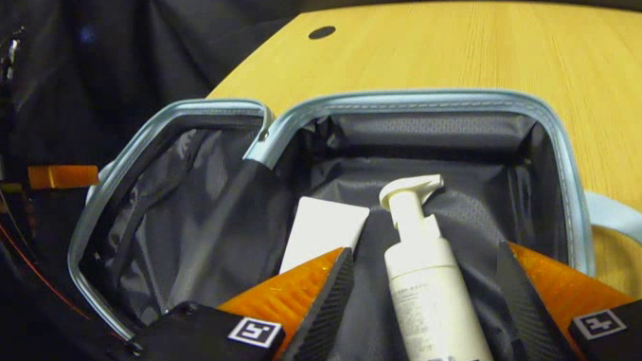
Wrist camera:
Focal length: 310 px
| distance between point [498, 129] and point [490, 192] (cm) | 6 |
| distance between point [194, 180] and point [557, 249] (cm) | 37 |
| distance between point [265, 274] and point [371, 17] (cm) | 51 |
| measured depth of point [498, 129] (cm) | 20 |
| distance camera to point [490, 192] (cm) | 21 |
